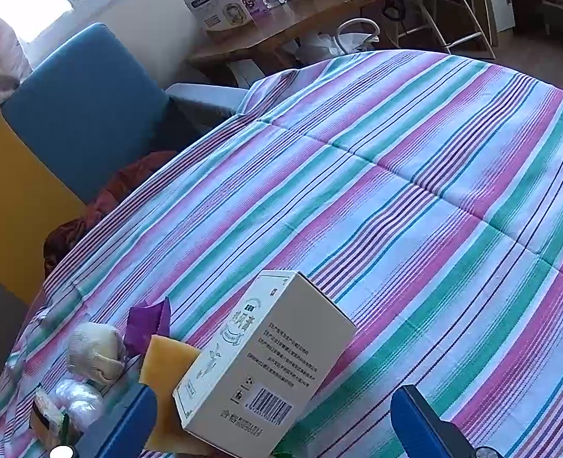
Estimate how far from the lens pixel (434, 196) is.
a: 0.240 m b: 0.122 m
a
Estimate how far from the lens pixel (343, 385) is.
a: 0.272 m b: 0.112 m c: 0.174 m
c
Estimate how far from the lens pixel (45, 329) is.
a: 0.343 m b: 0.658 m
a
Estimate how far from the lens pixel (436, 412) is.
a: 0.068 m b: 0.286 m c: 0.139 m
c
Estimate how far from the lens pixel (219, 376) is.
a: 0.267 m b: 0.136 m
b
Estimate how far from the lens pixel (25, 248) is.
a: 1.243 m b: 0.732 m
b
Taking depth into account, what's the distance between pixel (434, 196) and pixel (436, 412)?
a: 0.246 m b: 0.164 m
b
